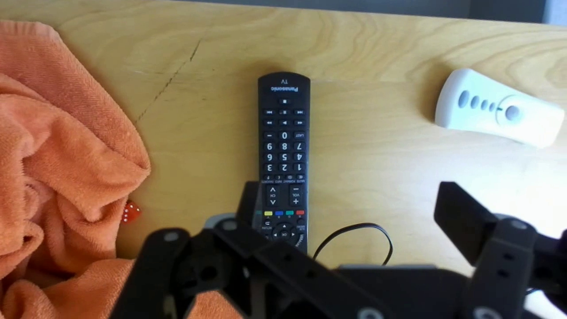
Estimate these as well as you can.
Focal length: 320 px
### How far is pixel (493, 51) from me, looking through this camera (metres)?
About 0.340 metres

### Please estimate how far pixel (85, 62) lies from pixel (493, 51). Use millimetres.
About 408 millimetres

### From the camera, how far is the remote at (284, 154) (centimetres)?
About 31.4 centimetres

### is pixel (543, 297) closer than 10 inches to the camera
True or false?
False

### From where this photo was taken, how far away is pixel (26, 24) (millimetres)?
About 285 millimetres

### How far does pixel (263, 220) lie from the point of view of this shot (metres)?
About 0.328 metres

